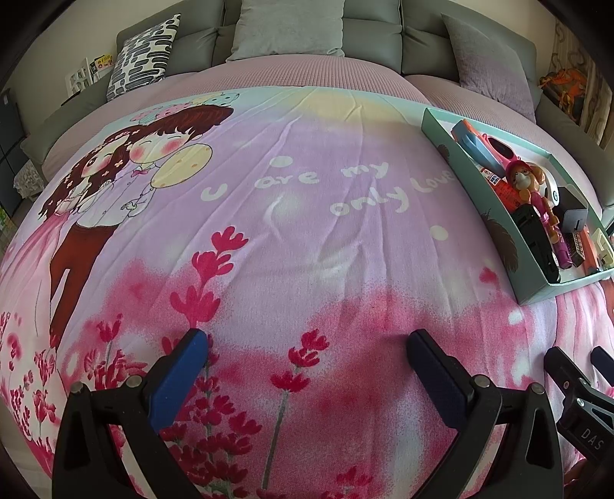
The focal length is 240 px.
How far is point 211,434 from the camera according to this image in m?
0.08

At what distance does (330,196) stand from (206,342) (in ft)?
0.39

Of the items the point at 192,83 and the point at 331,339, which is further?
the point at 192,83

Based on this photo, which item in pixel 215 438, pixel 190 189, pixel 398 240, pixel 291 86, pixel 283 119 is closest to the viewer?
pixel 215 438

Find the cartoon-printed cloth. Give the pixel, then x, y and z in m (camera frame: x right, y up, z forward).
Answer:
[268,214], at (-0.024, 0.032, 0.147)

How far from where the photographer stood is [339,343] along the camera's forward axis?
0.10 m

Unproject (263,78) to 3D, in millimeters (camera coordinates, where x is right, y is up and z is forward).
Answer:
(-87, 383, 370)

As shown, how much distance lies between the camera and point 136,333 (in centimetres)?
10.1

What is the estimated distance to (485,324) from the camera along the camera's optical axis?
0.10 m

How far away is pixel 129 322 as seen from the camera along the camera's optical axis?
0.343ft

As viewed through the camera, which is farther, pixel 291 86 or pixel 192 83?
pixel 192 83

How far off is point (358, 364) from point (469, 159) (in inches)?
7.07

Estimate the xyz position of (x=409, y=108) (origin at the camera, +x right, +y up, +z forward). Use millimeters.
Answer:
(148, 223, 261)

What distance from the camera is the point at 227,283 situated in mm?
120

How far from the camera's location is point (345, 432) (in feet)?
0.26

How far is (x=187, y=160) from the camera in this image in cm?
19.0

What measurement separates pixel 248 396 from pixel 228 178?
6.03 inches

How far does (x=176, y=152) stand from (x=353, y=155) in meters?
0.18
